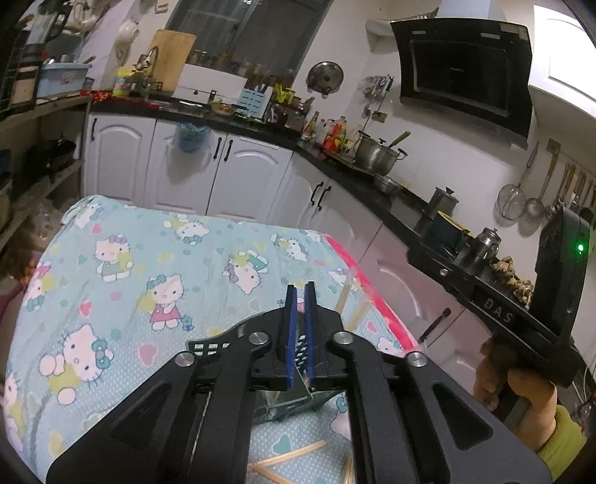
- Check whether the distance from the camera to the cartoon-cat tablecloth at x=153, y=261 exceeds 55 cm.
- nope
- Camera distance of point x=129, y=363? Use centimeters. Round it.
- approximately 22 cm
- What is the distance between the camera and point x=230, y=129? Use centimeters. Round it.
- approximately 113 cm
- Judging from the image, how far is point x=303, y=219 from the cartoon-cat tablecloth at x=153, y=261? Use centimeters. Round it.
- approximately 87 cm
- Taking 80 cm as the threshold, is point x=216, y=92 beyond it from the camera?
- yep
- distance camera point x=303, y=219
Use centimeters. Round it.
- approximately 119 cm
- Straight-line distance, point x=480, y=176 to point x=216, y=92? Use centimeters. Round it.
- approximately 175 cm
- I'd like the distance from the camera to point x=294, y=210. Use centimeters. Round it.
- approximately 128 cm
